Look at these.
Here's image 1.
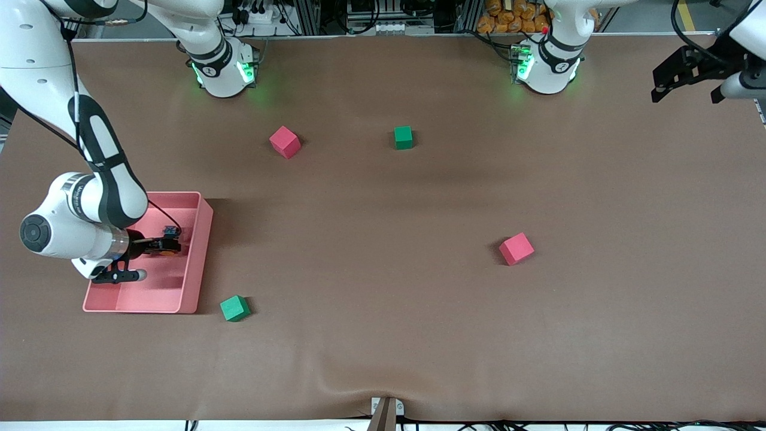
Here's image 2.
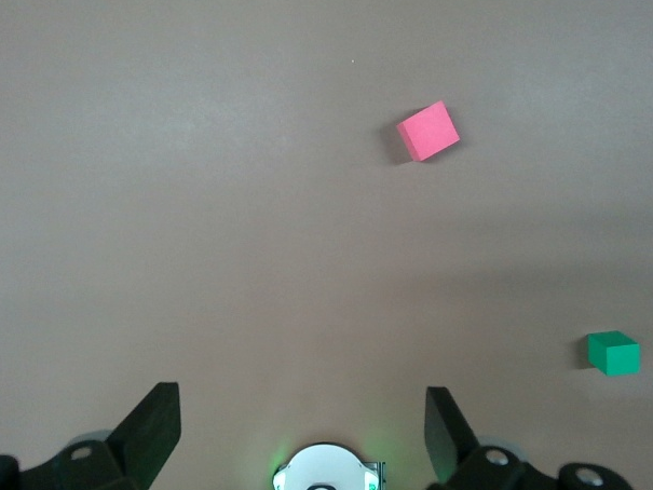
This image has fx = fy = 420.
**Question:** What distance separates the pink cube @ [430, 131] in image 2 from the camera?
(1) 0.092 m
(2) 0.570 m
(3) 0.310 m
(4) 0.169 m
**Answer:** 2

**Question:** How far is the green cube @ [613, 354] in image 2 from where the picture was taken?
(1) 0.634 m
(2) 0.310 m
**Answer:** 1

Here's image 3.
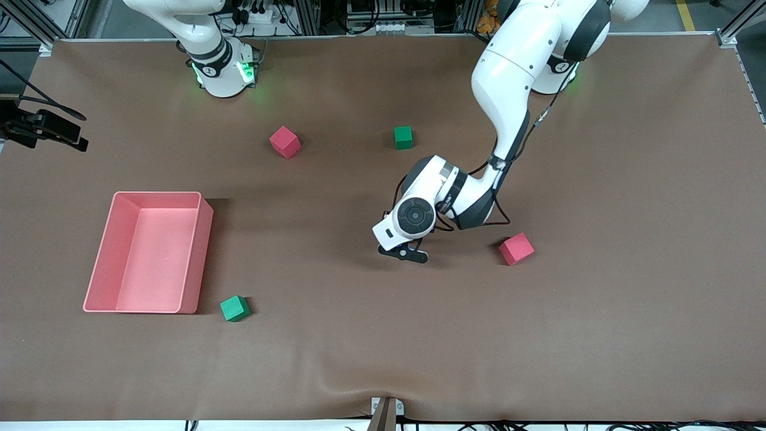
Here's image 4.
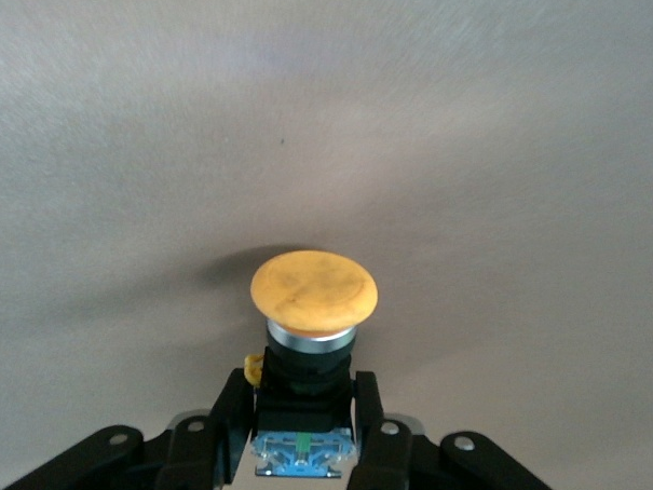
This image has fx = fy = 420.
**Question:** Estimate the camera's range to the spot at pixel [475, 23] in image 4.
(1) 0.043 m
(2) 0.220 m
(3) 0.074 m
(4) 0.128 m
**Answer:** 4

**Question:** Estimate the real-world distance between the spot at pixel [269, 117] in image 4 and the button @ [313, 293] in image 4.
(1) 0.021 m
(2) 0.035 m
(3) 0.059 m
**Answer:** 3

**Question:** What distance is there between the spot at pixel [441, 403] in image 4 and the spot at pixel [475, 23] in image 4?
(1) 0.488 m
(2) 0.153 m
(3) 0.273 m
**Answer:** 2

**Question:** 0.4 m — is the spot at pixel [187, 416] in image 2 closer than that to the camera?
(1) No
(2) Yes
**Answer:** 1

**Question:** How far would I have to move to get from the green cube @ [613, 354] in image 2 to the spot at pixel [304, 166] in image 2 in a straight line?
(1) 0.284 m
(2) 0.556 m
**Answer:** 2

